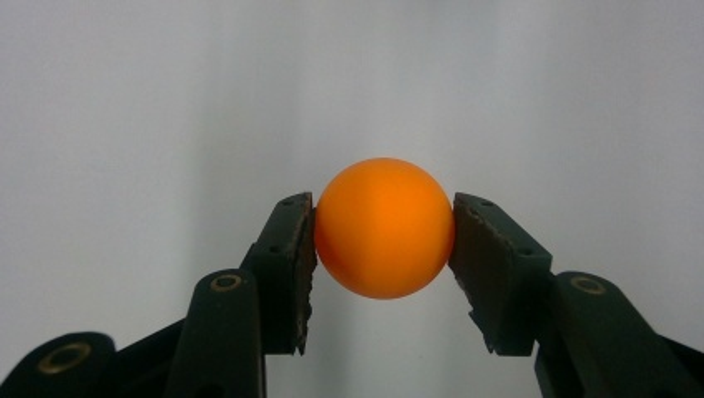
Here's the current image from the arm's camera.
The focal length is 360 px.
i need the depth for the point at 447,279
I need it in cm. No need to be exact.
21 cm
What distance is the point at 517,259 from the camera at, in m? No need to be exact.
0.06 m
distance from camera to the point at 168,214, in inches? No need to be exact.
9 in
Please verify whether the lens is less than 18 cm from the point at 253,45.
no
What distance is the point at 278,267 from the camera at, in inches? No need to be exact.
3 in
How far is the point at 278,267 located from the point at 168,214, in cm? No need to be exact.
20 cm
